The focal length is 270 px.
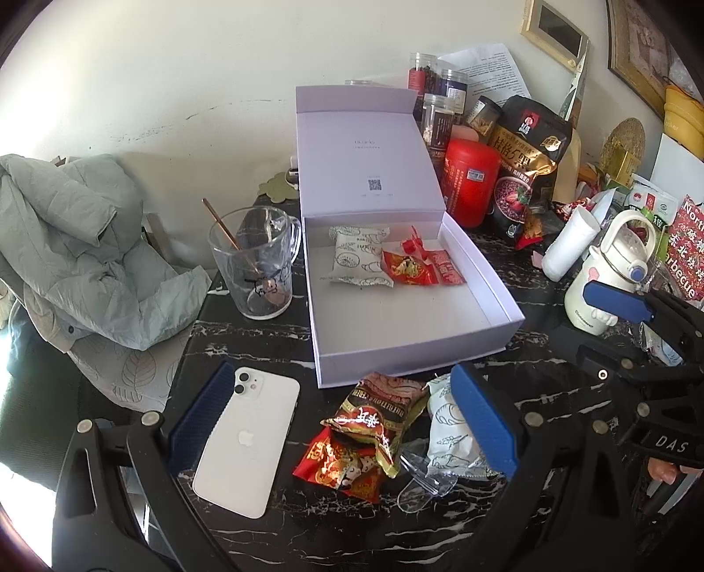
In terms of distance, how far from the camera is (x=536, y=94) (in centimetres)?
41.9

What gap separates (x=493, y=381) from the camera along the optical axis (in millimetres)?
251

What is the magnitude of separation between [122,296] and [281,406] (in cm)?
58.1

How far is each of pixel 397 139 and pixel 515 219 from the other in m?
0.256

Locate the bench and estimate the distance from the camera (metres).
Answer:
(247,343), 0.283 metres

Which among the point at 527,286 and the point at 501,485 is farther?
the point at 527,286

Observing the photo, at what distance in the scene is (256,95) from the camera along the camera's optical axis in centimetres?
48.8

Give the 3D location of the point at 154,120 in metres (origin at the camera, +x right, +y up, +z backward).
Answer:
(-0.504, 0.429, -0.490)

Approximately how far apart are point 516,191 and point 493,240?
105 millimetres

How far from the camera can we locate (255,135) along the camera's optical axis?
55.8cm

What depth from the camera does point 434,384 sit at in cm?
20.5

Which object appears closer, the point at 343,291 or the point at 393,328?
the point at 393,328

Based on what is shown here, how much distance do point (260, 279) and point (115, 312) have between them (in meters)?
0.504

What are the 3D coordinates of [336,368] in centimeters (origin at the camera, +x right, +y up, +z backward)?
(-0.6, -7.5, -22.8)

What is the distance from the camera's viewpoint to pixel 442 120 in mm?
387

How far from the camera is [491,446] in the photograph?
6.6 cm

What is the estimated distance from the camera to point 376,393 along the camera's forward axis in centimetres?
20.8
